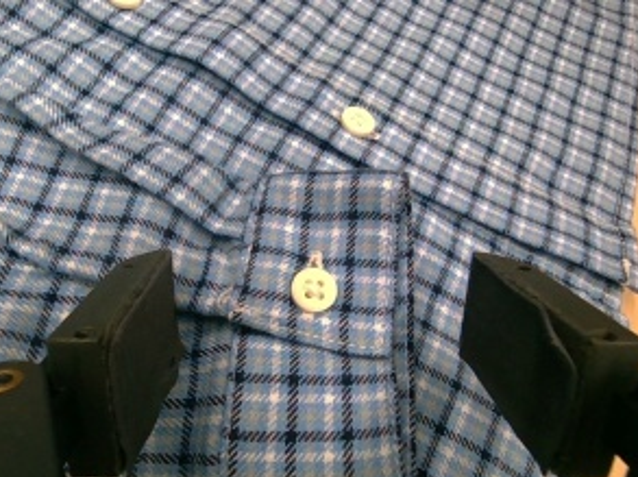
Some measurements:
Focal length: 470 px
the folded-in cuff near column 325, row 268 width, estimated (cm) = 3.3
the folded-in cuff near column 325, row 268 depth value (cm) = 10.7
